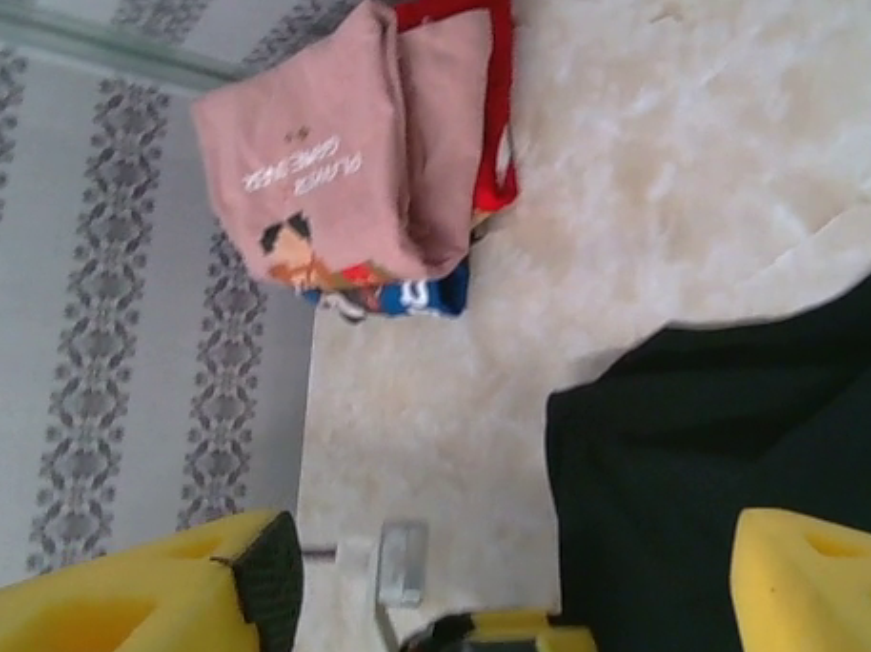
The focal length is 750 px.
Need depth of the black shirt located at (854,506) from the camera. Reply in plain English. In camera coordinates, the black shirt located at (854,506) has a depth of 12.2 in.
How much do the fingers need to go left or right to get in line with the black shirt located at (854,506)? Reply in plain English. With respect to the gripper tips, the lateral displacement of the black shirt located at (854,506) is 5.7 in right.
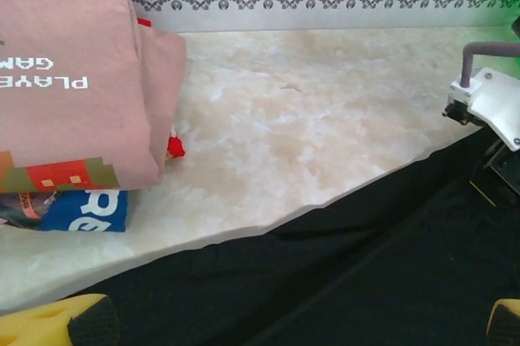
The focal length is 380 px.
Need depth of the folded dusty-pink t-shirt located at (67,91) from the camera. Reply in plain English. In camera coordinates, the folded dusty-pink t-shirt located at (67,91) has a depth of 12.5 in.
How much do the fingers need to go left or right to get in line with the folded dusty-pink t-shirt located at (67,91)? Reply in plain English. With respect to the gripper tips, the lateral displacement of the folded dusty-pink t-shirt located at (67,91) is 7.9 in left.
